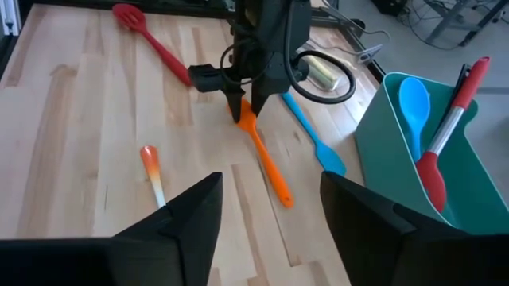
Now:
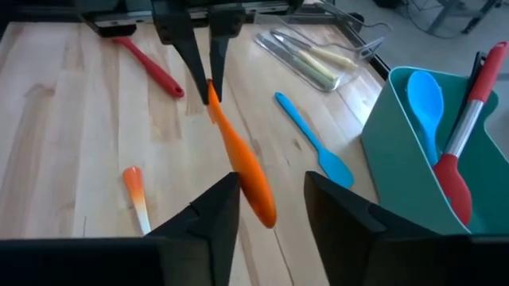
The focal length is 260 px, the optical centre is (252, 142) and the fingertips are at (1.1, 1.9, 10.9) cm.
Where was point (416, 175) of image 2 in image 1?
[400, 168]
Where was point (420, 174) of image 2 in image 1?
[404, 169]
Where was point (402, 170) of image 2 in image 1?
[389, 163]
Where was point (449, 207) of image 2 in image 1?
[427, 198]
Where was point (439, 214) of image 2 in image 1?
[418, 203]
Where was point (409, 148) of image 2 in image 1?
[396, 146]
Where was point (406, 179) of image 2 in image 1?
[392, 171]
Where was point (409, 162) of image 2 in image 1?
[395, 156]
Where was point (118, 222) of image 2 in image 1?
[136, 193]
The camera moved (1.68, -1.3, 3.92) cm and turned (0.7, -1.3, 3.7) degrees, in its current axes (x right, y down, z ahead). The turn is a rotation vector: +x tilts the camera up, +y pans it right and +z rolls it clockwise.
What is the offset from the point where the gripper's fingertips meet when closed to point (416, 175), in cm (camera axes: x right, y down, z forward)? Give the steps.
Same point in image 1: (400, 168)
Lens distortion: small, but the parallax is too slight for a reliable depth
Depth ≈ 28.6 cm
Right of the camera ≈ 18.3 cm
Down from the camera ≈ 3.8 cm
From the fingertips = (right, down, depth) - fingertips = (18.3, 3.8, 28.6) - (1.1, 1.9, 10.9) = (17.2, 1.9, 17.7) cm
Between the fingers? no
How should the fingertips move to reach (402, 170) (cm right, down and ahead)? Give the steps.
Same point in image 1: (389, 163)
Lens distortion: small
Without the rotation = (389, 163) rotated by (-0.7, 1.3, -3.7) degrees = (398, 157)
Parallax in y = 157 - 170 = -13 px
Pixels from centre = 157 - 142 = 15 px
Depth = (focal length × move down - pixels from centre × move ahead) / parallax = (260 × (-1.3) - 15 × 3.92) / (-13) = (-338 - 58.8) / (-13) = -396.8 / (-13) = 30.5 cm
Right of the camera ≈ 17.8 cm
Down from the camera ≈ 3.3 cm
From the fingertips = (right, down, depth) - fingertips = (17.8, 3.3, 30.5) - (1.1, 1.9, 10.9) = (16.7, 1.4, 19.6) cm
Between the fingers? no
